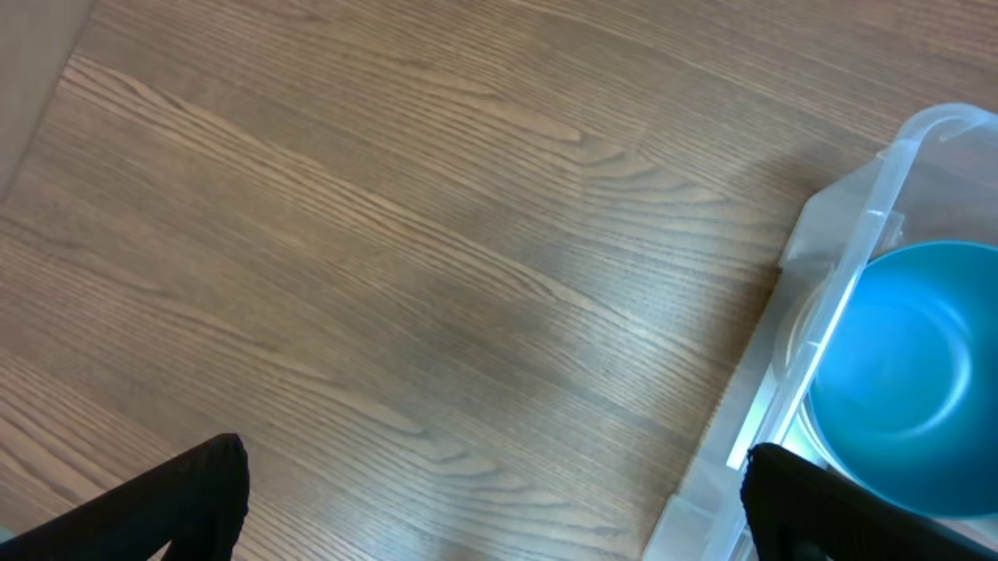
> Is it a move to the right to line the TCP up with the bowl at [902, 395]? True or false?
true
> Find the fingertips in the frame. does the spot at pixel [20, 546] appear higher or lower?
lower
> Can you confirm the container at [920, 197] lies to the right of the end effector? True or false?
true
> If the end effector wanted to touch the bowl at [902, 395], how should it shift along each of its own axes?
right 29.5 cm / down 16.4 cm / forward 22.5 cm
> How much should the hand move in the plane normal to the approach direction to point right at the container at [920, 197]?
right 30.5 cm / down 3.2 cm
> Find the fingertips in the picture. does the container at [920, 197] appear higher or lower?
higher
